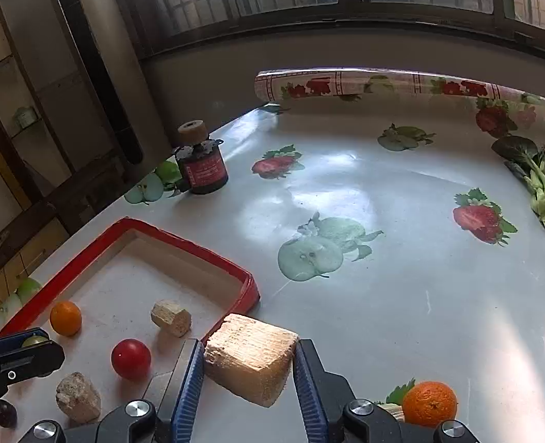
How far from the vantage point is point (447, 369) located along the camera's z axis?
179 mm

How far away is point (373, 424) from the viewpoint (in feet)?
0.207

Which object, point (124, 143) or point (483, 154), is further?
point (124, 143)

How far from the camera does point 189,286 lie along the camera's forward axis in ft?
0.923

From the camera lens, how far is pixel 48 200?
1346mm

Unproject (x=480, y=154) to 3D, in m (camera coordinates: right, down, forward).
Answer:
(0.299, -0.107, 0.381)

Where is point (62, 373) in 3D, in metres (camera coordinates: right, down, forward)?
(-0.193, 0.134, 0.221)

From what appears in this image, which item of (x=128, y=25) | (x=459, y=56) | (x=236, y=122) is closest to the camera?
(x=236, y=122)

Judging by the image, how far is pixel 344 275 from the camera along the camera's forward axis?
26.2 centimetres

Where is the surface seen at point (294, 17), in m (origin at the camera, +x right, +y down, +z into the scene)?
(0.124, -0.988, 1.300)

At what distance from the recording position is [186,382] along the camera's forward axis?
0.271 ft

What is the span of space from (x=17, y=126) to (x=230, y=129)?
179.0 centimetres

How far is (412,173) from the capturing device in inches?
14.34

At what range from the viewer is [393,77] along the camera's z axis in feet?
1.397

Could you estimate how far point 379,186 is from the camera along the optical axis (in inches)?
13.91

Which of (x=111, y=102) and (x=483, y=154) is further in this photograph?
(x=111, y=102)

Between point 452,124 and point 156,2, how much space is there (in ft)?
6.845

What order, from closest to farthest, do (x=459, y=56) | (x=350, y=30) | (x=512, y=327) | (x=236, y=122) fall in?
(x=512, y=327), (x=236, y=122), (x=459, y=56), (x=350, y=30)

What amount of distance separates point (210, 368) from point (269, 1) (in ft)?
5.931

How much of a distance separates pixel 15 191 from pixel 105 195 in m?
0.695

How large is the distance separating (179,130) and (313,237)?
0.673 feet

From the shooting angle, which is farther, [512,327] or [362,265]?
[362,265]

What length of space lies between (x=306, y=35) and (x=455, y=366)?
1420 mm
